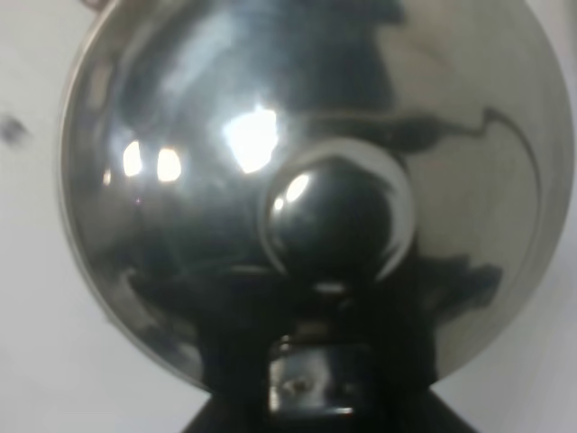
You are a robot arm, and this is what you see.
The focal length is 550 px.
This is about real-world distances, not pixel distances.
Between point (x=24, y=115) and point (x=47, y=266), the distance is 6.2 cm.
Between point (x=22, y=50) and point (x=50, y=228), the distance is 7.1 cm.
Between point (x=25, y=50) and point (x=73, y=44), the distance is 1.8 cm.
Point (x=45, y=113) appears at a camera distance of 22.3 cm.
